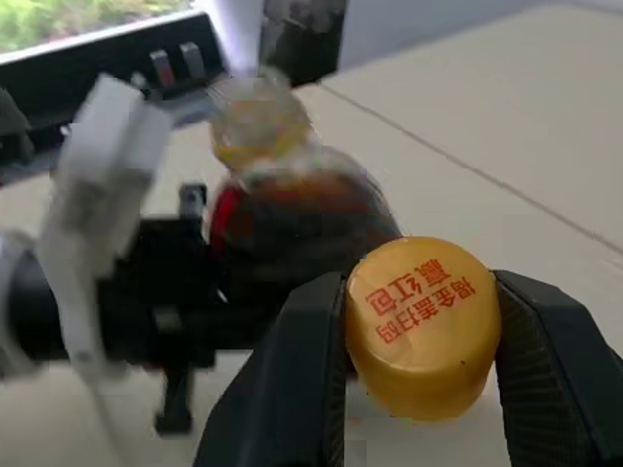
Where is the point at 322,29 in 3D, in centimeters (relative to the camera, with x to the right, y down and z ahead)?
(1.6, -29.2, 79.6)

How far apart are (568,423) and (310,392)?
30 mm

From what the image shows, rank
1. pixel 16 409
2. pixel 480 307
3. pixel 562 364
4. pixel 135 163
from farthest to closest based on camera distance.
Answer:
pixel 16 409, pixel 135 163, pixel 480 307, pixel 562 364

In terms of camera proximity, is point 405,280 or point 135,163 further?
point 135,163

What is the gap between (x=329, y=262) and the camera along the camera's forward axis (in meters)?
0.18

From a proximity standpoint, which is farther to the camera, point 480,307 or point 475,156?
point 475,156

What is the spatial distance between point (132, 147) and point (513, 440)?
12.7cm

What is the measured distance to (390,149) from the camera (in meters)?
0.46

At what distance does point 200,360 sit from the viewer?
20.8 cm

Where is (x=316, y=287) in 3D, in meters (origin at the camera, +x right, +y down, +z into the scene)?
(0.001, 0.009, 0.090)

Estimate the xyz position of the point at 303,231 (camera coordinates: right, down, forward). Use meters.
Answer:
(-0.002, -0.001, 0.172)

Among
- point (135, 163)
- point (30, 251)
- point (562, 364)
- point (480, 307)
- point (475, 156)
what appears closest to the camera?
point (562, 364)

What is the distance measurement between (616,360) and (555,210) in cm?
30.6

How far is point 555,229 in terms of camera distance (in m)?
0.33

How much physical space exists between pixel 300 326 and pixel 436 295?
0.080 ft

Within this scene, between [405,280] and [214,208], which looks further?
[214,208]

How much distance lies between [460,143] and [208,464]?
418 millimetres

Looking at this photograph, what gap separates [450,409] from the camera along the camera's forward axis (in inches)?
3.42

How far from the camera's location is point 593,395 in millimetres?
61

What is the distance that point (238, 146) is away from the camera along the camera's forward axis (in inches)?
6.57

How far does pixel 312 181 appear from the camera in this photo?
0.17 metres

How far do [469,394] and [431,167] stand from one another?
354mm

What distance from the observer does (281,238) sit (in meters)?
0.17
